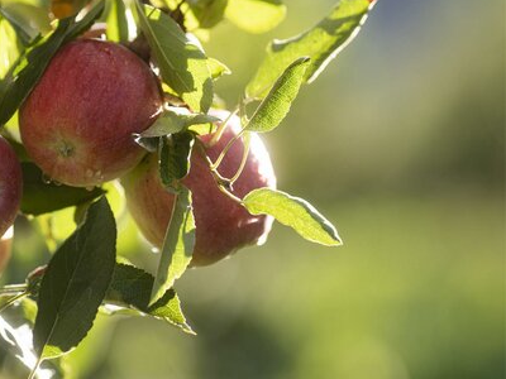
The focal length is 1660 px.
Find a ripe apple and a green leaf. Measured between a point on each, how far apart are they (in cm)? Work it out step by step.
Ripe apple: at (206, 196), depth ≈ 84.7 cm
Green leaf: at (76, 283), depth ≈ 81.8 cm
Difference in the image plane ≈ 7.8 cm
Depth difference = 84.7 - 81.8 = 2.9 cm
Straight-line distance = √(difference in the image plane² + depth difference²) = √(7.8² + 2.9²) = 8.3 cm
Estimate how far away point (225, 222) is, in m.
0.851
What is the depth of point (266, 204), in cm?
80.5
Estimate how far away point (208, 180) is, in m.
0.848
